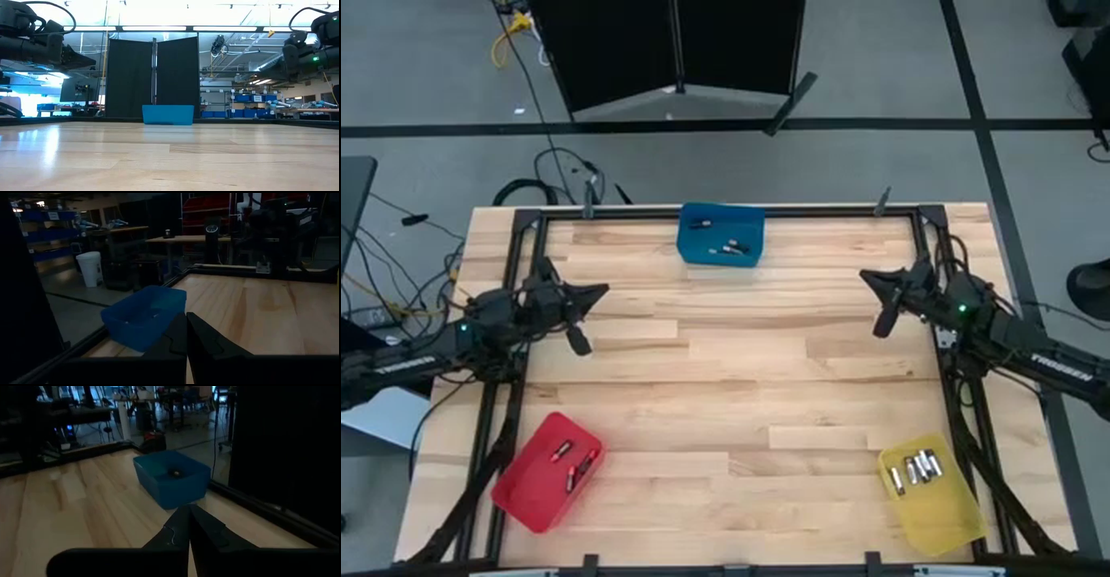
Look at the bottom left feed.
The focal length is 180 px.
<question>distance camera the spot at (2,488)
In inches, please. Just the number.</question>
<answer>19.8</answer>
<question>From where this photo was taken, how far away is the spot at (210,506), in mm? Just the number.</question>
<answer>365</answer>
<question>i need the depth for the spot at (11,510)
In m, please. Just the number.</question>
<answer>0.399</answer>
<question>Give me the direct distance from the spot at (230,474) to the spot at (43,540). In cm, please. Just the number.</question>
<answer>168.1</answer>
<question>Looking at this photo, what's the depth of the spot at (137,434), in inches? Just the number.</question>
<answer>164.0</answer>
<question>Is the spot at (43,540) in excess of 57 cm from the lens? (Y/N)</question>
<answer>N</answer>
